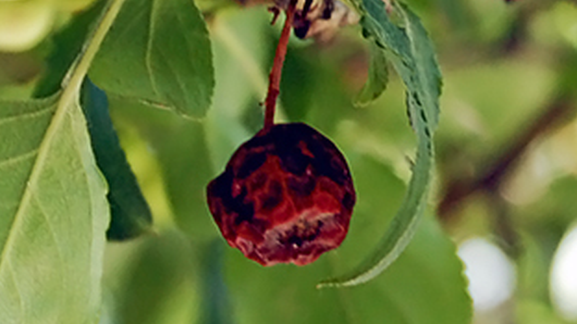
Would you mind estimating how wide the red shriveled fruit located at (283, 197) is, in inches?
0.7
